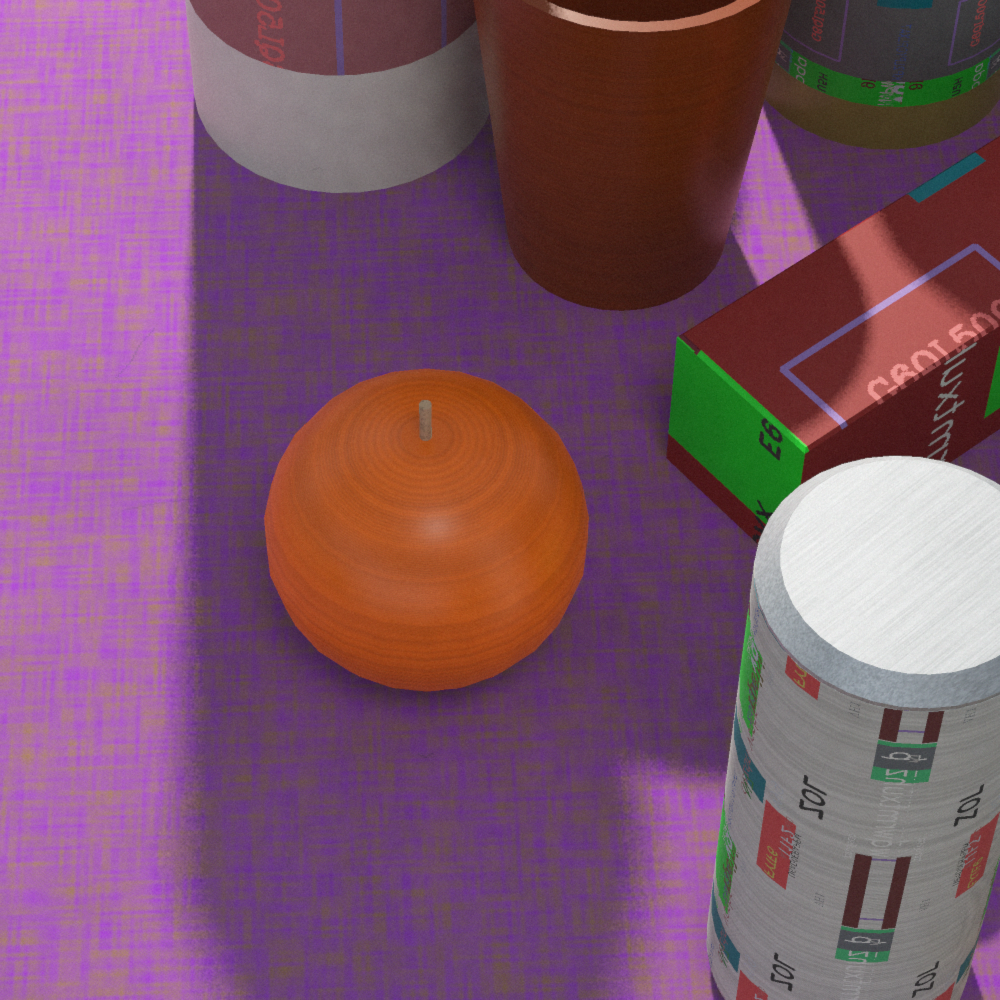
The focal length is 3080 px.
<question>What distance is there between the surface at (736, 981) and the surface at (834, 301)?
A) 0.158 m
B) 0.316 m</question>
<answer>A</answer>
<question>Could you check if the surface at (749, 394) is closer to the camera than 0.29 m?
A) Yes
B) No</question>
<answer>B</answer>
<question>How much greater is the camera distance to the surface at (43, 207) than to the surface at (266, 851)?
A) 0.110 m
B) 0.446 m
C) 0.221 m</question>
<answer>A</answer>
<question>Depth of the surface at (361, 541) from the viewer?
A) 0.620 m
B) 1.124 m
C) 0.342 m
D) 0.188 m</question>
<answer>A</answer>
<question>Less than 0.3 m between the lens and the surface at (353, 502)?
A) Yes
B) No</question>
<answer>B</answer>
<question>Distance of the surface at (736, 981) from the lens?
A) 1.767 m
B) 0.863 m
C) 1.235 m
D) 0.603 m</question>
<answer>D</answer>
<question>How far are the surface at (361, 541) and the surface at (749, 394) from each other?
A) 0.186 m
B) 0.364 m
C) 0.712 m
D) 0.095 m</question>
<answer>D</answer>
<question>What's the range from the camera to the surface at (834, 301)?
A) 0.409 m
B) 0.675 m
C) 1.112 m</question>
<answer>B</answer>
